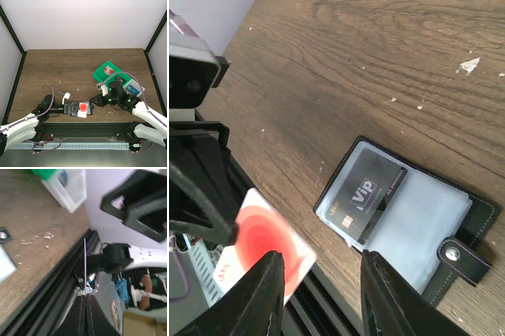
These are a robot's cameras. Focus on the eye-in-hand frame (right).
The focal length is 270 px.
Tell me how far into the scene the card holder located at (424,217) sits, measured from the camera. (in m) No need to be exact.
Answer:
0.23 metres from the camera.
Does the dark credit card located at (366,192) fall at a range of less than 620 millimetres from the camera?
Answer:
yes
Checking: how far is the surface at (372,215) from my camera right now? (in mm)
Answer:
269 millimetres or so.
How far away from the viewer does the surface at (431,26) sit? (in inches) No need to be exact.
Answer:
Depth: 12 inches.
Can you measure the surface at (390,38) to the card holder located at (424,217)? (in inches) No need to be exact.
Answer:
Roughly 9 inches.
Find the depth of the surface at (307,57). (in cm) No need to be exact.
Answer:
Around 41 centimetres.
